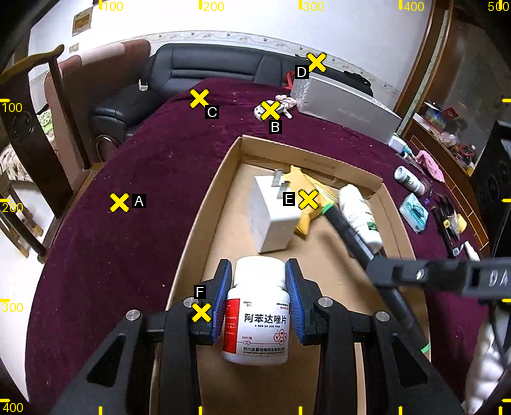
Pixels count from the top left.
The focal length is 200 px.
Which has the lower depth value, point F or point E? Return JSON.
{"answer": "point F"}
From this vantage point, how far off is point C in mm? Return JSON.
{"answer_mm": 340}
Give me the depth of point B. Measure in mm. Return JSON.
{"answer_mm": 343}
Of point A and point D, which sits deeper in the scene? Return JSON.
{"answer": "point D"}
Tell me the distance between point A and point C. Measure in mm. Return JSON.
{"answer_mm": 296}
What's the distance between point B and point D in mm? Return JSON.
{"answer_mm": 1403}
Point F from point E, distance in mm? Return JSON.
{"answer_mm": 136}
